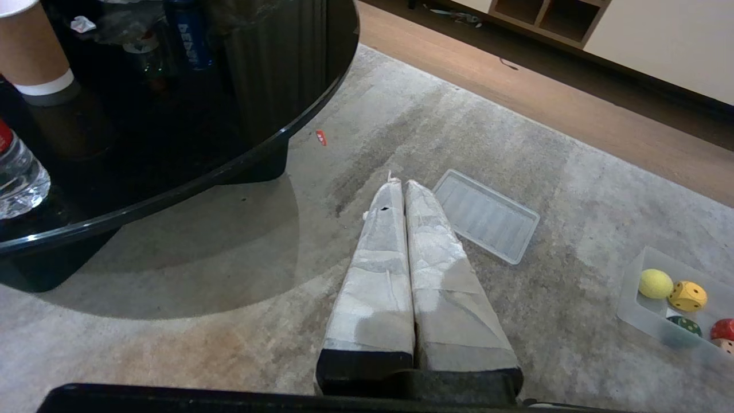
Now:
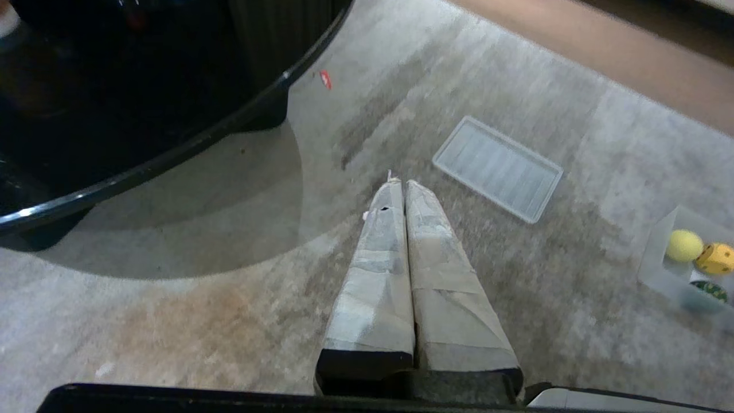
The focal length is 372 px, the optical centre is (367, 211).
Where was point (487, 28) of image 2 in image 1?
[465, 95]
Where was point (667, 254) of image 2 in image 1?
[641, 292]
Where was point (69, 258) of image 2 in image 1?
[70, 299]
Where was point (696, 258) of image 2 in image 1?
[669, 296]
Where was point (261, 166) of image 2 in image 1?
[260, 213]
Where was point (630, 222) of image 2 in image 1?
[605, 263]
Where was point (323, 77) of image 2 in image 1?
[319, 135]
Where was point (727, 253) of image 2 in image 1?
[695, 290]
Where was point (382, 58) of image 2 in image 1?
[372, 119]
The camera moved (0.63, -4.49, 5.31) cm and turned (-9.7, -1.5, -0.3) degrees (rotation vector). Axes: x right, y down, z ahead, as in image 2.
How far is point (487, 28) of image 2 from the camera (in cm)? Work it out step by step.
In image 1: (465, 95)
Lens distortion: small
With the camera's turn undone = (465, 95) rotated by (9.7, 1.5, 0.3) degrees = (484, 21)
Shift in y = 21 - 28 = -7 px, too small to triangulate
Depth: about 111.8 cm
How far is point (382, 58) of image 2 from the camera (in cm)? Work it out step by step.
In image 1: (372, 119)
Lens distortion: small
With the camera's turn undone = (372, 119) rotated by (9.7, 1.5, 0.3) degrees = (383, 49)
Shift in y = 49 - 58 = -9 px, too small to triangulate
Depth: about 101.7 cm
